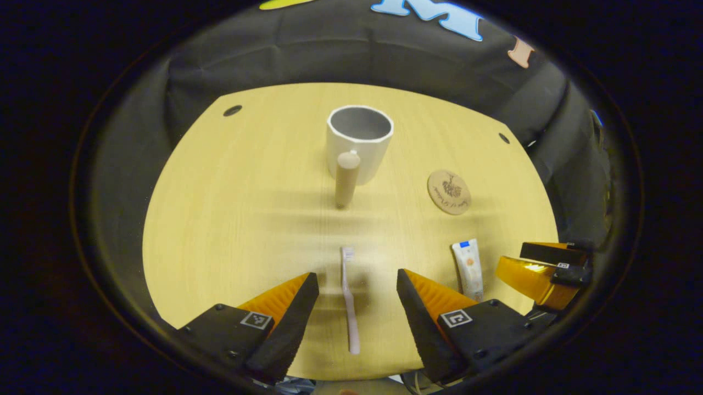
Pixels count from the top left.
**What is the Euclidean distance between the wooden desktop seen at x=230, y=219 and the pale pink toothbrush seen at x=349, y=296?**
206 mm.

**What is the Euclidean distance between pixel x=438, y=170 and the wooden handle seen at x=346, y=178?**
216 mm.

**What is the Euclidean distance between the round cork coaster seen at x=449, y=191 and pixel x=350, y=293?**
248 mm.

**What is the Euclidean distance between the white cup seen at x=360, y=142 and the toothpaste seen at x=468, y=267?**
253 mm.

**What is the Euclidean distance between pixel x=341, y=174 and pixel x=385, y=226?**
116 mm.

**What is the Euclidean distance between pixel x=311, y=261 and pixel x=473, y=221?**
277 mm.

